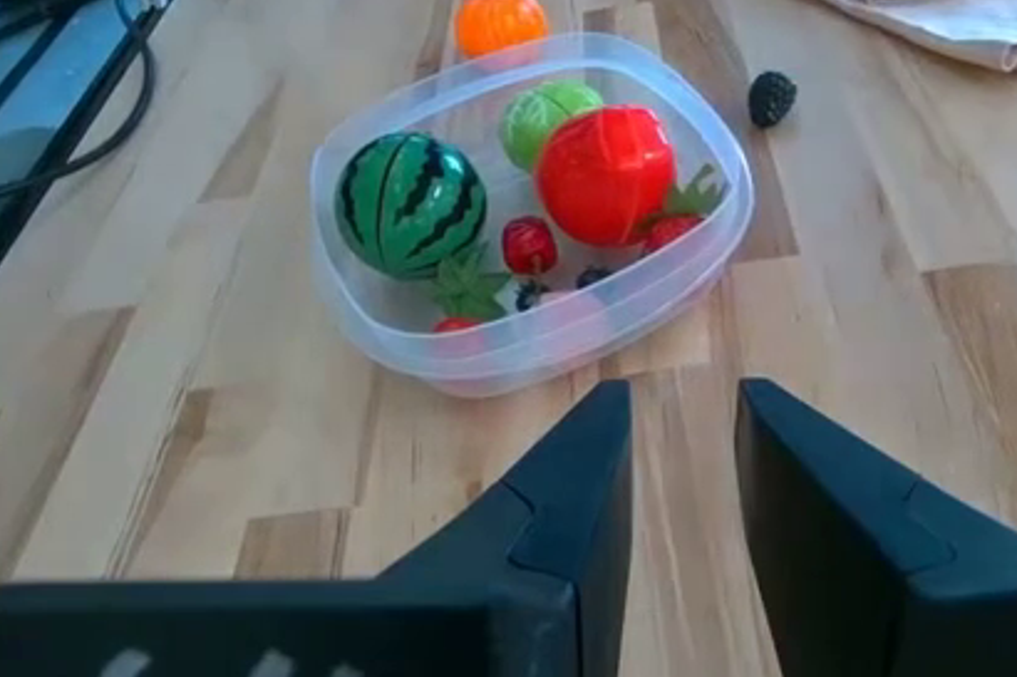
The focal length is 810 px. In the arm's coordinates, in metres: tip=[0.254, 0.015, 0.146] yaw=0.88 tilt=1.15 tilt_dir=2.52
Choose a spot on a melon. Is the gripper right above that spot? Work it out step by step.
Melon: at (413, 199)
Going straight down, the gripper lands: below the picture
Gap right in the picture ≈ -0.103 m
Gap up in the picture ≈ 0.172 m
Picture right, in the arm's axes = (cos(yaw), sin(yaw)) = (cos(0.88), sin(0.88)) = (0.637, 0.771)
Picture up, in the arm's axes = (-sin(yaw), cos(yaw)) = (-0.771, 0.637)
Move = gap right × picture right + gap up × picture up = -0.103 × (0.637, 0.771) + 0.172 × (-0.771, 0.637) = (-0.198, 0.030) m
New position = tip + move = (0.254, 0.015) + (-0.198, 0.030) = (0.056, 0.045) m
Distance to move = √((-0.198)² + 0.030²) = 0.200 m
Lined up (within 0.02 m)? 0.200 ≥ 0.02, so no
